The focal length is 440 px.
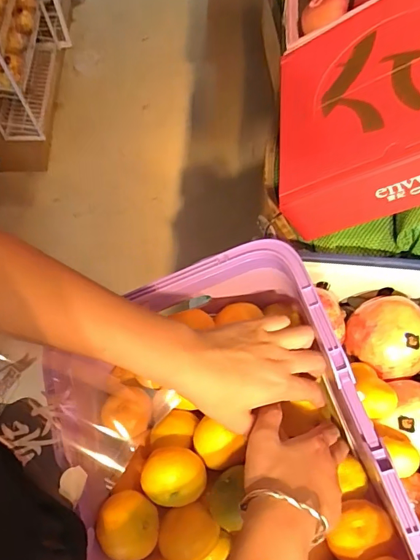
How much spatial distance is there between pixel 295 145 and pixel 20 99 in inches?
45.22

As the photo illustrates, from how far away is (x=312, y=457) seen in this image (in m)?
0.339

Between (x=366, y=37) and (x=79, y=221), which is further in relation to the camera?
(x=79, y=221)

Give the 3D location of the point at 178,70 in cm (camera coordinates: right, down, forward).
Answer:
(-12.2, -75.6, 182.4)

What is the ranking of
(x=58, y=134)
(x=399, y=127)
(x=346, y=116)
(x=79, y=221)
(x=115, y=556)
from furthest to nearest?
(x=58, y=134) → (x=79, y=221) → (x=346, y=116) → (x=399, y=127) → (x=115, y=556)

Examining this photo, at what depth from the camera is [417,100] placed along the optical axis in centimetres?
61.3

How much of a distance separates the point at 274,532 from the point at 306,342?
0.171 m

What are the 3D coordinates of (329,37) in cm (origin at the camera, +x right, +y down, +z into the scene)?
(18.5, -36.4, 77.2)

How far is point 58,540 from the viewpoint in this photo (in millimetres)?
288

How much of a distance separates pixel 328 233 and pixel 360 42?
0.271 m

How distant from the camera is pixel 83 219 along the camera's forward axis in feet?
5.462

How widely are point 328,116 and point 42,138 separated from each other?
1226 millimetres

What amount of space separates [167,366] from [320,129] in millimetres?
484

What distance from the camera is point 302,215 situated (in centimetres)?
68.8

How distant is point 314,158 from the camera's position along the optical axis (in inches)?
26.44

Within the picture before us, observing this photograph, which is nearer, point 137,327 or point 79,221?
point 137,327

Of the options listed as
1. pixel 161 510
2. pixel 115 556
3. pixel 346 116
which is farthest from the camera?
pixel 346 116

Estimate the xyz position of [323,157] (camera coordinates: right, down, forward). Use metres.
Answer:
(0.158, -0.162, 0.664)

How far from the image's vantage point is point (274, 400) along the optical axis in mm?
369

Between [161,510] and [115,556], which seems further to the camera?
[161,510]

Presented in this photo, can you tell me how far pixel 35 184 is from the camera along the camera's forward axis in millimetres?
1712

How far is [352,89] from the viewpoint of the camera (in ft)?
2.270

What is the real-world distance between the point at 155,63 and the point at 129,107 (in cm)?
18.3
